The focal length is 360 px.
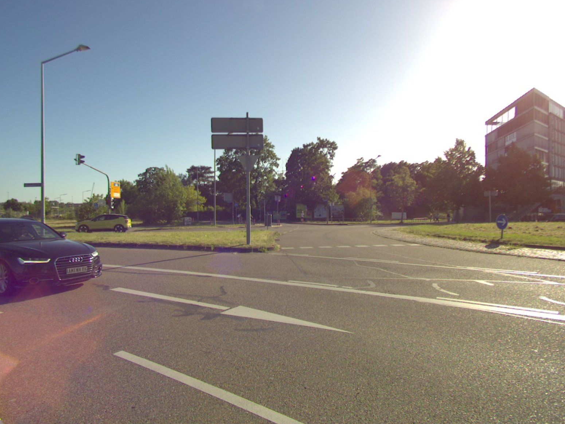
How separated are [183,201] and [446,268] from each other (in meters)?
41.5

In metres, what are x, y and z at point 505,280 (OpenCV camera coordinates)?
(4.34, 1.29, 7.52)

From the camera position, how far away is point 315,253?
12496mm

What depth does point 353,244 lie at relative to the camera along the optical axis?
52.4 feet

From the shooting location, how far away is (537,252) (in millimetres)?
11331

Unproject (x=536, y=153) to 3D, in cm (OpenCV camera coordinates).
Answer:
(3837, -859, 5867)

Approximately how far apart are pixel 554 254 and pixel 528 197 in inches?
2126

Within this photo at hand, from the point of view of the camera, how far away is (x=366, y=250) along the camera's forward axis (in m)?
13.4

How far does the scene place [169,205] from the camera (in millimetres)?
46088

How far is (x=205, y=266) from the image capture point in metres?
9.75

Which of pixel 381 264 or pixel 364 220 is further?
pixel 364 220

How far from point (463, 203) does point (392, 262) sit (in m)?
55.7

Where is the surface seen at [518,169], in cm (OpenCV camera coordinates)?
(3595, -634, 5900)

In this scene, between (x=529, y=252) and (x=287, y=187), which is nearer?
(x=529, y=252)

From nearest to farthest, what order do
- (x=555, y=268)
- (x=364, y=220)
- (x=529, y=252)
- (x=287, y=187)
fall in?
(x=555, y=268) < (x=529, y=252) < (x=364, y=220) < (x=287, y=187)

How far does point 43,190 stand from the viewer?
1896 centimetres

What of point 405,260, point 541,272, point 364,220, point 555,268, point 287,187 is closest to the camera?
point 541,272

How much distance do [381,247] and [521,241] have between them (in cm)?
481

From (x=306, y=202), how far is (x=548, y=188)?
37686 millimetres

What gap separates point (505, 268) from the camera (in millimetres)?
8994

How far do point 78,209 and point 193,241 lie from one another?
1218 inches

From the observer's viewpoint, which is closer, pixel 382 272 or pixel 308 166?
pixel 382 272

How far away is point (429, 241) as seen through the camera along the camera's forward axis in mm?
15984
